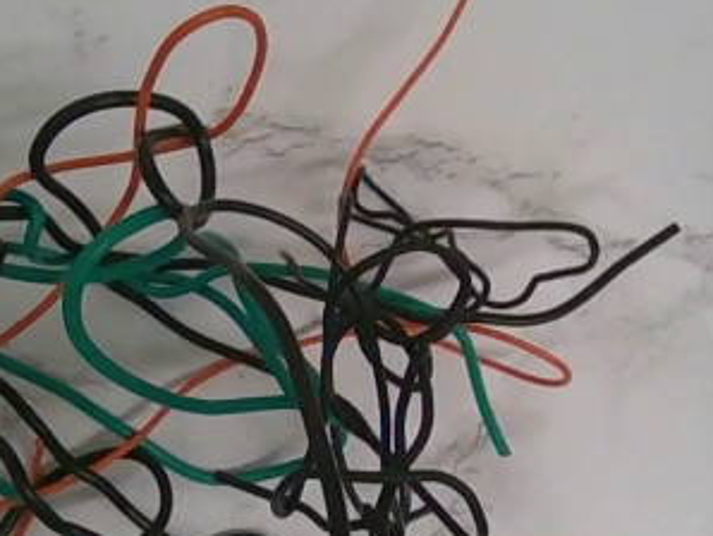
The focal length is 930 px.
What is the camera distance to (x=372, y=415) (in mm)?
228

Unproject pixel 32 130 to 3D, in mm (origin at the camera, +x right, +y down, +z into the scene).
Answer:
(-73, -31, 213)

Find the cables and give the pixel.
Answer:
[175,355]

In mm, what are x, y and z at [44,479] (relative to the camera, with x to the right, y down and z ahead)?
(-67, 45, 193)

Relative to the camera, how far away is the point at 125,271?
0.202m

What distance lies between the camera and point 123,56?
226mm

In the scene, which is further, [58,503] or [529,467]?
[529,467]

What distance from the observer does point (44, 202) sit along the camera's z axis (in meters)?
0.210

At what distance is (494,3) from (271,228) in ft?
0.319

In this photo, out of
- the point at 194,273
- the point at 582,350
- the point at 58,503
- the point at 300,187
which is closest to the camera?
the point at 58,503

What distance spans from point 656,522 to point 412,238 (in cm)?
10.5

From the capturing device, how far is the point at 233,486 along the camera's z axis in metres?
0.209

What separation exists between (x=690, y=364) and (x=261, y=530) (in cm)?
13.7

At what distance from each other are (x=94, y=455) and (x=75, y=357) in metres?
0.022

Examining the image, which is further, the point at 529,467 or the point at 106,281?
the point at 529,467

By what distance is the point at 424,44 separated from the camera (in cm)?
26.0

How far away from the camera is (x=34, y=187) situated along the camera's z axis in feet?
0.685

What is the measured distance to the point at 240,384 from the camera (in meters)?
0.217
